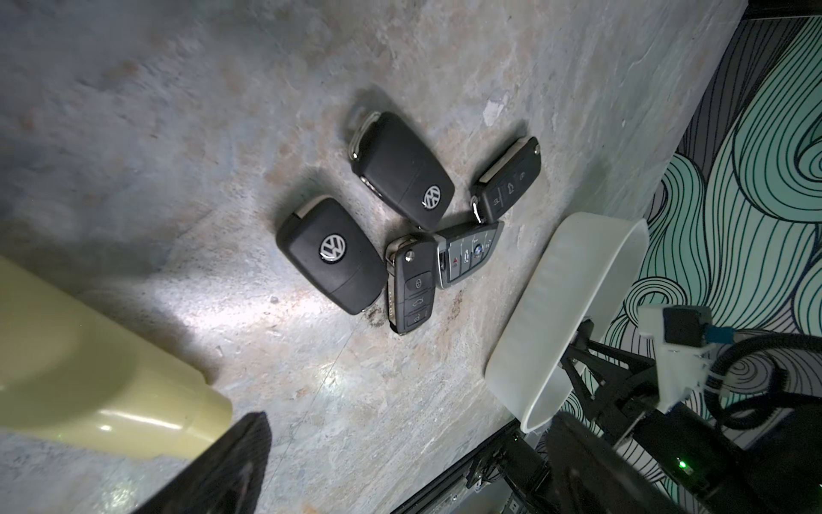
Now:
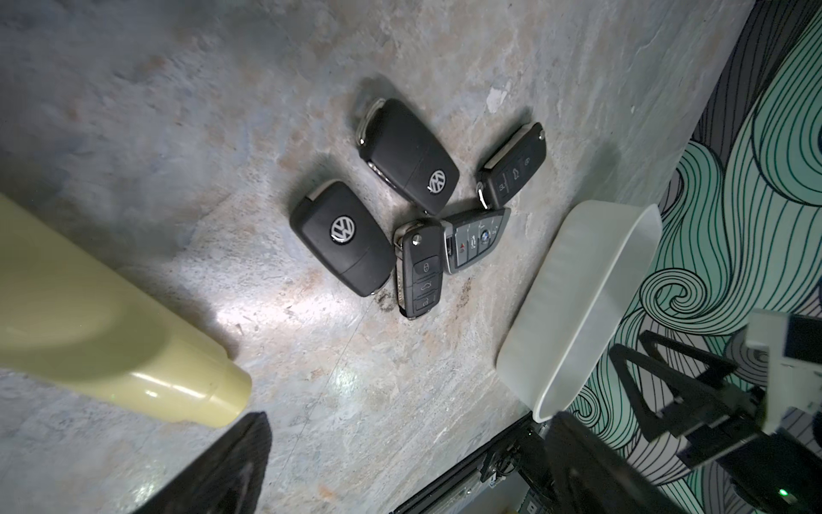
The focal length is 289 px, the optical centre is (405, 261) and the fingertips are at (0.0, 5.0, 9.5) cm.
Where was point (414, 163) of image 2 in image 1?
[409, 179]
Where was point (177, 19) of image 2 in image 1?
[151, 22]
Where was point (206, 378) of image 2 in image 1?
[180, 411]
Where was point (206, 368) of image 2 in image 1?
[181, 399]
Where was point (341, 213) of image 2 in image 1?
[332, 231]
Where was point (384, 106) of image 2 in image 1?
[379, 120]
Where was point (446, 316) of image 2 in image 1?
[437, 329]
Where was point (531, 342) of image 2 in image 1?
[520, 352]
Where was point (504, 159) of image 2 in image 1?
[499, 173]
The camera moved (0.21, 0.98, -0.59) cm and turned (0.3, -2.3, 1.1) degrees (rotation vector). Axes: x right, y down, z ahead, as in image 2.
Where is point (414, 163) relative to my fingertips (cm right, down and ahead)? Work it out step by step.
In image 1: (409, 179)
Lens distortion: small, but non-square pixels can throw off triangulation
Depth by eye ≈ 15.1 cm
Right of the camera ≈ 0.5 cm
Down from the camera ≈ -4.8 cm
Offset = (right, down, depth) - fingertips = (0.5, -4.8, 15.1) - (0.0, 5.0, 9.5) = (0.5, -9.8, 5.6) cm
Between the fingers? no
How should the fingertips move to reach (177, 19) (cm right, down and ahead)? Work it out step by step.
In image 1: (151, 22)
Lens distortion: small, but non-square pixels can throw off triangulation
Depth by eye ≈ 9.2 cm
Right of the camera ≈ -7.3 cm
Down from the camera ≈ -7.3 cm
Offset = (right, down, depth) - fingertips = (-7.3, -7.3, 9.2) - (0.0, 5.0, 9.5) = (-7.3, -12.3, -0.3) cm
Between the fingers? no
